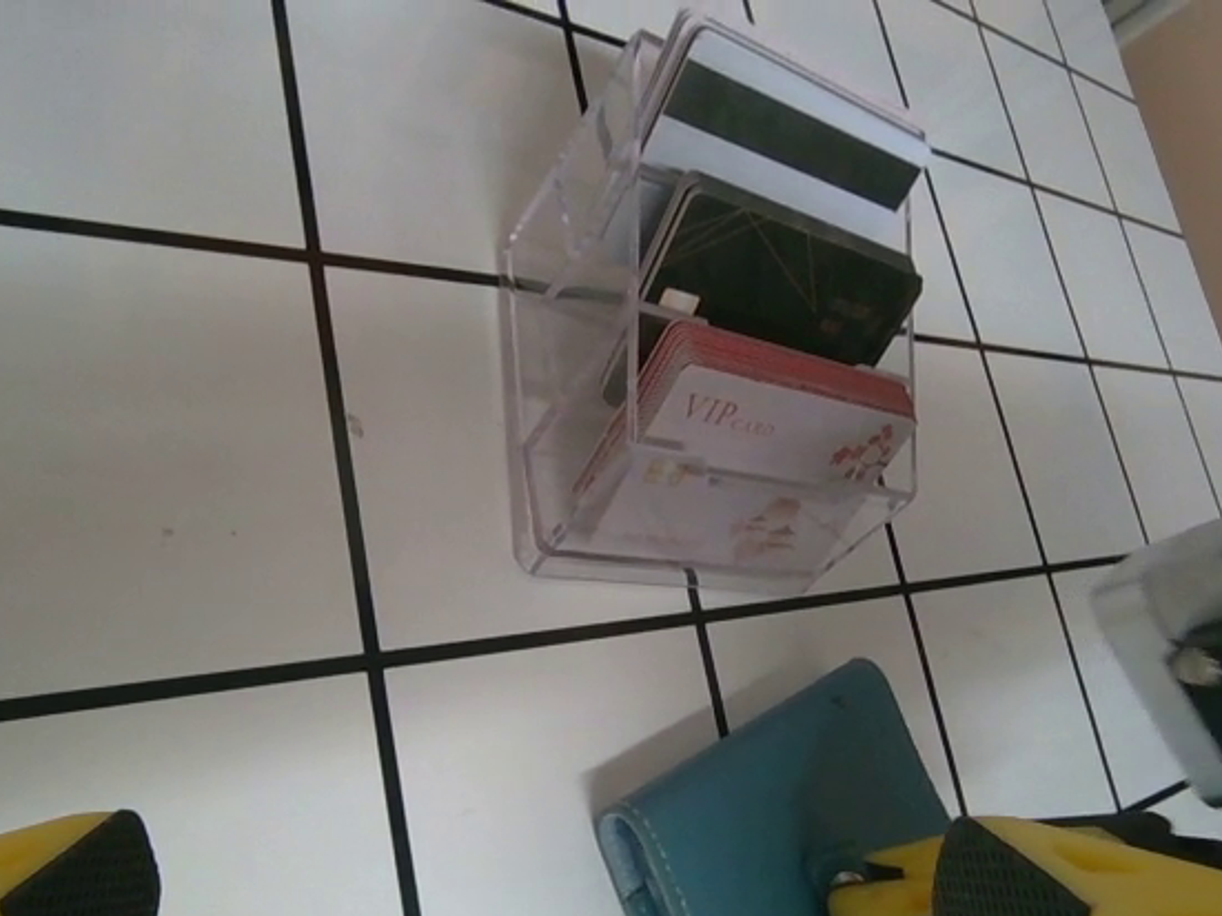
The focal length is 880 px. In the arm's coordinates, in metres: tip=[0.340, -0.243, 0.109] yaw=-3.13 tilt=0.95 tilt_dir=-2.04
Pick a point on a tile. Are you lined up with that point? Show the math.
Tile: at (85, 489)
Going straight down, the gripper lands at: (263, 853)
Offset right in the image: about -0.043 m
Offset up in the image: about 0.069 m
Image right, in the arm's axes = (cos(yaw), sin(yaw)) = (cos(-3.13), sin(-3.13)) = (-1.000, -0.012)
Image up, in the arm's axes = (-sin(yaw), cos(yaw)) = (0.012, -1.000)
Move = offset right * image right + offset up * image up = -0.043 * (-1.000, -0.012) + 0.069 * (0.012, -1.000) = (0.044, -0.068) m
Target = tip + move = (0.340, -0.243) + (0.044, -0.068) = (0.384, -0.311) m
Length of the move = sqrt(0.044^2 + (-0.068)^2) = 0.081 m
Lined up (within 0.02 m)? 0.081 >= 0.02, so no
